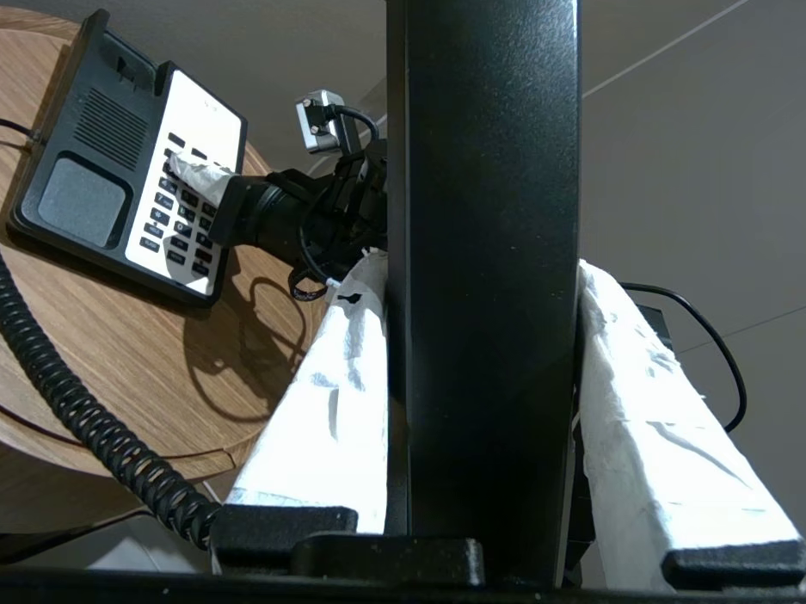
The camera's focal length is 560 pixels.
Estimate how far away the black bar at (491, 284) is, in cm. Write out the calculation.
True size ≈ 3.9 cm
Endpoints: (388, 285), (575, 284)
Size in pixels = √((575 − 388)² + (285 − 284)²) = 187 px
Distance from the camera = focal length × true size ÷ size in pixels = 560 × 3.9 ÷ 187 = 11.7 cm
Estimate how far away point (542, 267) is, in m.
0.116
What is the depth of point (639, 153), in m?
1.022
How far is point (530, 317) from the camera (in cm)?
11.7
